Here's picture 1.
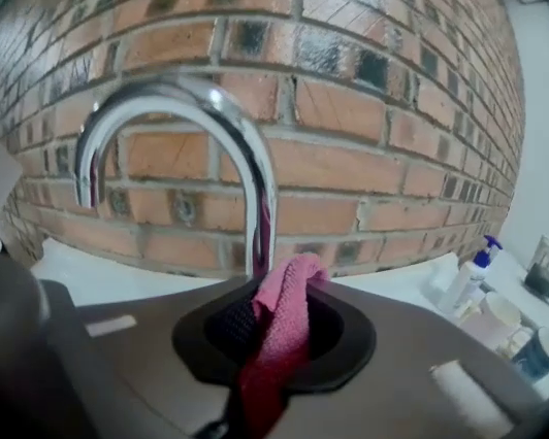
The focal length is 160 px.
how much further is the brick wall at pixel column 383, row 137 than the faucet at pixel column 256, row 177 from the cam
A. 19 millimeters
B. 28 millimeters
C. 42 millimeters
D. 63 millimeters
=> D.
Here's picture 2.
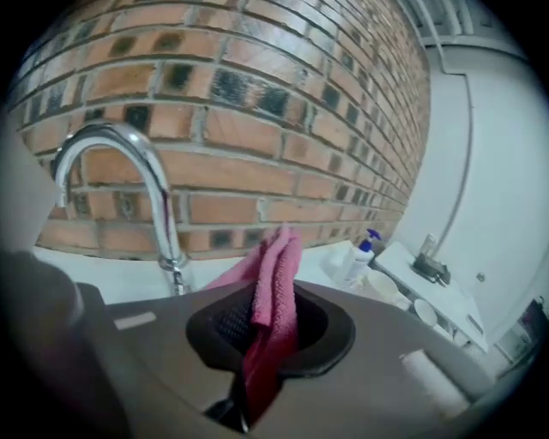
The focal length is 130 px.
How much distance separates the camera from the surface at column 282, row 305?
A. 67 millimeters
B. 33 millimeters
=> A.
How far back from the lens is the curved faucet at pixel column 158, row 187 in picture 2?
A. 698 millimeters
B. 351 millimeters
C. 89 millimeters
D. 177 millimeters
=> C.
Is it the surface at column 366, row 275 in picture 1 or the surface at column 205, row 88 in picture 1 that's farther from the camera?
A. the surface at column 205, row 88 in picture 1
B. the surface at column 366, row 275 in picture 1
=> B.
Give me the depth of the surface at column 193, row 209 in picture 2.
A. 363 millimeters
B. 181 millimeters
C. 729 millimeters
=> B.
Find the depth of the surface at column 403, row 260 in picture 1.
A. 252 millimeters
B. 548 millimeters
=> A.
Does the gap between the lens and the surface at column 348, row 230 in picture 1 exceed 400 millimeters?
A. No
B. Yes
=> A.
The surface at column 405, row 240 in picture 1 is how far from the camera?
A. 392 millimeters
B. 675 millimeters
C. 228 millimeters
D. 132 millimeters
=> C.
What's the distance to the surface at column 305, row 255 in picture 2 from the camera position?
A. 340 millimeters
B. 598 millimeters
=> A.
